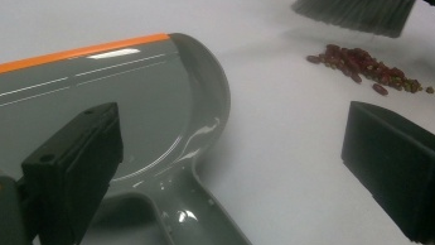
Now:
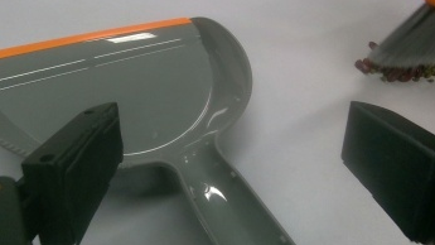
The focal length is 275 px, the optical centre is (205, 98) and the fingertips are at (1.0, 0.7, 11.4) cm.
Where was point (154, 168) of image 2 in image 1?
[125, 201]
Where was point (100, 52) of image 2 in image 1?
[81, 70]
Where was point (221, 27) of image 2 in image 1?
[198, 43]
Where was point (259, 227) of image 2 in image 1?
out of view
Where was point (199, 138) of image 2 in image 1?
[176, 163]
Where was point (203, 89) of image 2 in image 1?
[182, 108]
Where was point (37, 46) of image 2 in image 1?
[13, 65]
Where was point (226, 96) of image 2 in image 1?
[204, 116]
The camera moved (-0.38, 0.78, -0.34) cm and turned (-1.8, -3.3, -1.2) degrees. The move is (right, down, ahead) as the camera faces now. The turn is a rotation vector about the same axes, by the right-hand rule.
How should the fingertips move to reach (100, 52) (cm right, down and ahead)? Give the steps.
Same point in image 1: (81, 70)
Lens distortion: small
Without the rotation = (81, 70) rotated by (1.8, 3.3, 1.2) degrees = (100, 60)
Parallax in y = 60 − 52 = 8 px, too small to triangulate
Depth by eye ≈ 21.5 cm
Right of the camera = (x − centre x) × depth / focal length = (100 − 205) × 21.5 / 275 = -8.2 cm
Down from the camera = (y − centre y) × depth / focal length = (52 − 98) × 21.5 / 275 = -3.6 cm
Offset = (right, down, depth) − fingertips = (-8.2, -3.6, 21.5) − (1.0, 0.7, 11.4) = (-9.2, -4.3, 10.1) cm
Between the fingers? no
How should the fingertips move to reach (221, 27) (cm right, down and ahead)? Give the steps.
Same point in image 1: (198, 43)
Lens distortion: small
Without the rotation = (198, 43) rotated by (1.8, 3.3, 1.2) degrees = (215, 34)
Parallax in y = 34 − 27 = 7 px, too small to triangulate
Depth by eye ≈ 23.0 cm
Right of the camera = (x − centre x) × depth / focal length = (221 − 205) × 23.0 / 275 = 1.3 cm
Down from the camera = (y − centre y) × depth / focal length = (27 − 98) × 23.0 / 275 = -5.9 cm
Offset = (right, down, depth) − fingertips = (1.3, -5.9, 23.0) − (1.0, 0.7, 11.4) = (0.3, -6.6, 11.6) cm
Between the fingers? no
